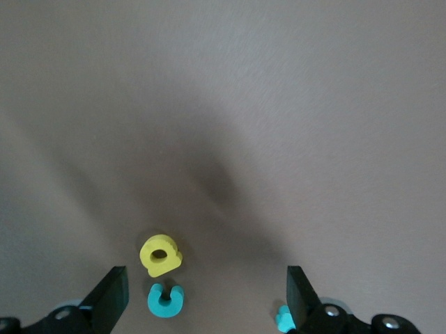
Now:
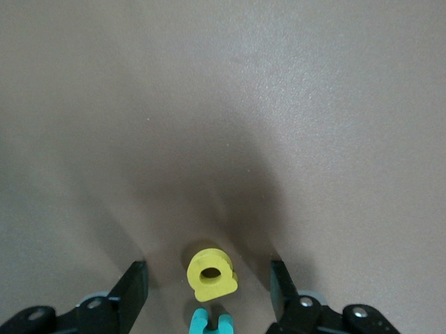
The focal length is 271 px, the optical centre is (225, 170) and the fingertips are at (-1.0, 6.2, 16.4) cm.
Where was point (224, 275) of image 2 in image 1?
[170, 254]
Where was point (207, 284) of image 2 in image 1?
[157, 263]
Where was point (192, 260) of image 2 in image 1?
[144, 245]
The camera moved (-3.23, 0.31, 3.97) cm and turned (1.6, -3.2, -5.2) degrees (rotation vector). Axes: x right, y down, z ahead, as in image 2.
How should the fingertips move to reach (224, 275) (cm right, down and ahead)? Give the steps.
Same point in image 1: (170, 254)
Lens distortion: small
Corrected for the turn = (170, 254) rotated by (-1.6, 3.2, 5.2) degrees = (177, 257)
Parallax in x = 177 - 224 = -47 px
Pixels from centre = 177 - 225 = -48 px
Depth = (focal length × move right - pixels from centre × move ahead) / parallax = (271 × (-3.23) - (-48) × 3.97) / (-47) = (-875.33 - (-190.56)) / (-47) = -684.77 / (-47) = 14.6 cm
Right of the camera = (x - centre x) × depth / focal length = (224 - 225) × 14.6 / 271 = -0.1 cm
Down from the camera = (y - centre y) × depth / focal length = (275 - 170) × 14.6 / 271 = 5.7 cm
Offset = (right, down, depth) - fingertips = (-0.1, 5.7, 14.6) - (-1.0, 6.2, 16.4) = (0.9, -0.5, -1.8) cm
Between the fingers? yes
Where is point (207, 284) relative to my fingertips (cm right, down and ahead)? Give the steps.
Same point in image 1: (157, 263)
Lens distortion: small
Corrected for the turn = (157, 263) rotated by (-1.6, 3.2, 5.2) degrees = (164, 264)
Parallax in x = 164 - 207 = -43 px
Pixels from centre = 164 - 225 = -61 px
Depth = (focal length × move right - pixels from centre × move ahead) / parallax = (271 × (-3.23) - (-61) × 3.97) / (-43) = (-875.33 - (-242.17)) / (-43) = -633.16 / (-43) = 14.7 cm
Right of the camera = (x - centre x) × depth / focal length = (207 - 225) × 14.7 / 271 = -1.0 cm
Down from the camera = (y - centre y) × depth / focal length = (284 - 170) × 14.7 / 271 = 6.2 cm
Offset = (right, down, depth) - fingertips = (-1.0, 6.2, 14.7) - (-1.0, 6.2, 16.4) = (0.0, 0.0, -1.7) cm
Between the fingers? yes
